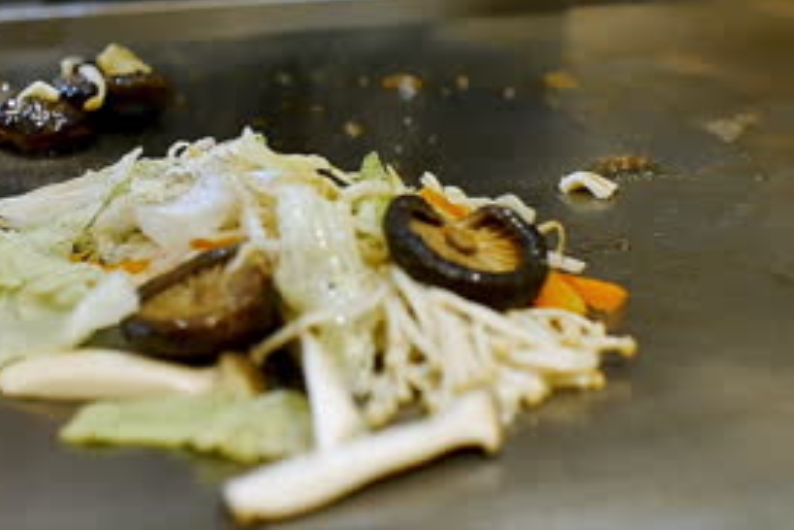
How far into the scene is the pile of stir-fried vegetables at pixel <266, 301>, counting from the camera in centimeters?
67.2 centimetres
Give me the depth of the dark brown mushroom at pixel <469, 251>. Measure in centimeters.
71.0 centimetres
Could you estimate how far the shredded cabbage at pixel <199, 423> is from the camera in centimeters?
63.7 centimetres
